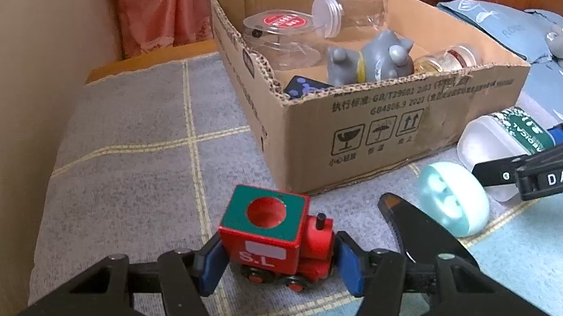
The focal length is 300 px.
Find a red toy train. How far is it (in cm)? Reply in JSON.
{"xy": [269, 232], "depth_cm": 11.5}
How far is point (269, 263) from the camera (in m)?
0.125
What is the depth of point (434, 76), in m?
0.160
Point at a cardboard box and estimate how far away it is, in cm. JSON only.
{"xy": [323, 140], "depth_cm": 16.0}
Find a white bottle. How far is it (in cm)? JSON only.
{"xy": [513, 132], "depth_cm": 18.4}
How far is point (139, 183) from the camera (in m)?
0.202
